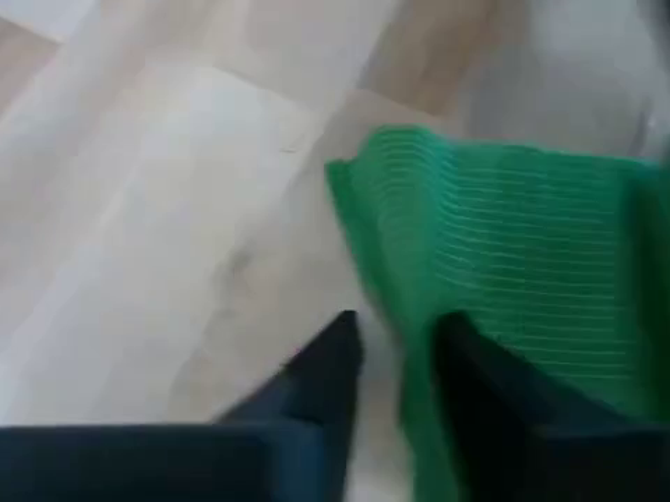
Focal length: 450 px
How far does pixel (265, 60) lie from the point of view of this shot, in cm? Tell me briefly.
Pixel (265, 60) lies at roughly 11.6 centimetres from the camera.
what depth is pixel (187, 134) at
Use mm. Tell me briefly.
From the lens, pixel (187, 134) is about 111 millimetres away.
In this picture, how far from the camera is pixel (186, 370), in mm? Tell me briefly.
Pixel (186, 370) lies at roughly 98 millimetres from the camera.
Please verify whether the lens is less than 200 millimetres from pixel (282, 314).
yes
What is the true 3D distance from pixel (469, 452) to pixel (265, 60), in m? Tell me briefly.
The 3D distance between pixel (469, 452) and pixel (265, 60) comes to 0.101 metres.
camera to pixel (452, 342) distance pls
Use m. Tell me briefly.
The range from the camera to pixel (452, 342) is 0.087 metres.
